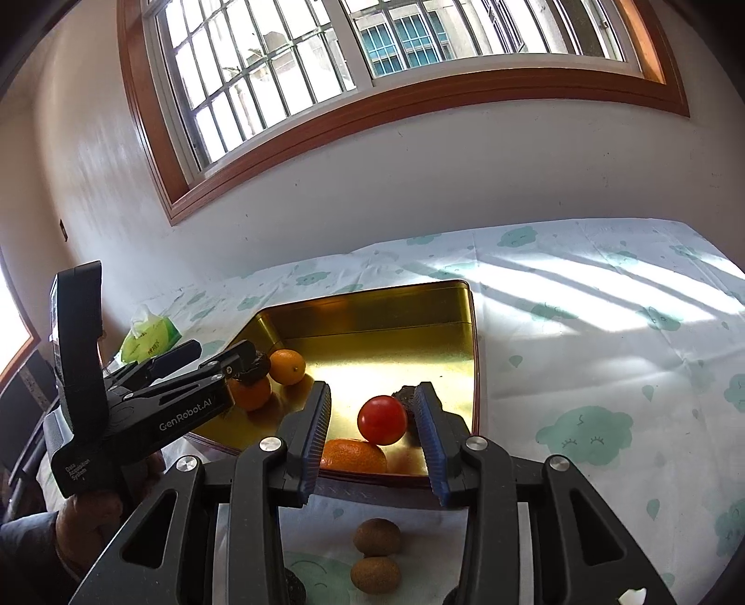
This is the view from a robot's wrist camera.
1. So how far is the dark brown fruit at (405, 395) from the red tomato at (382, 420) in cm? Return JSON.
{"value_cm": 3.5}
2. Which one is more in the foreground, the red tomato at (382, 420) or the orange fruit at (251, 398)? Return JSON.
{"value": "red tomato"}
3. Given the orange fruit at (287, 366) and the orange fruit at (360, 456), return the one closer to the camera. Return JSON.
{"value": "orange fruit at (360, 456)"}
